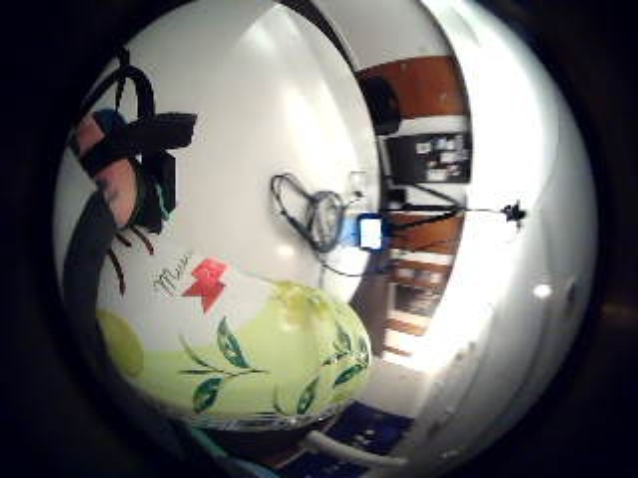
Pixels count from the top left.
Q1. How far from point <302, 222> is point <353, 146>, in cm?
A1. Approx. 39.5 cm.

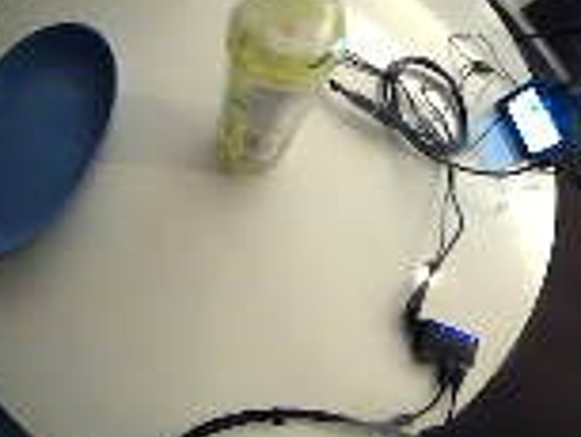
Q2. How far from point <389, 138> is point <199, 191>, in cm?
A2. Approx. 21.9 cm.

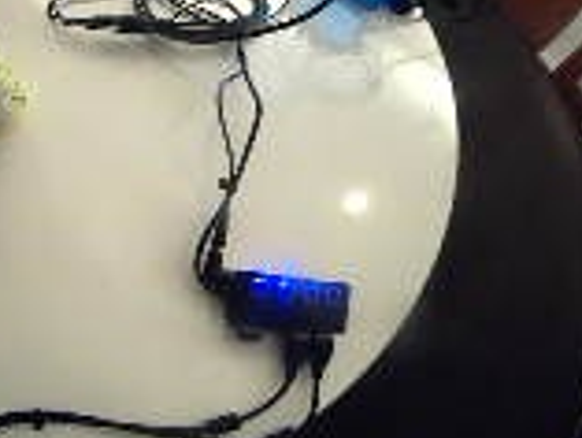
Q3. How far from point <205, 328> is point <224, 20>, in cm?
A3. Approx. 28.3 cm.

